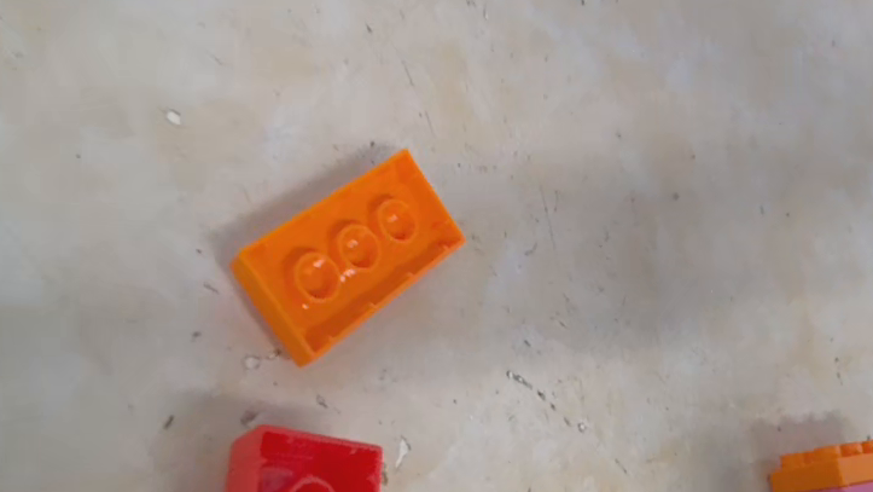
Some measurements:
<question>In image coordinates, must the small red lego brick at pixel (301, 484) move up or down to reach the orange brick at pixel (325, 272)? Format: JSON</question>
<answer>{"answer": "up"}</answer>
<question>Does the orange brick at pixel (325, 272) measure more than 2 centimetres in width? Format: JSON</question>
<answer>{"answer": true}</answer>
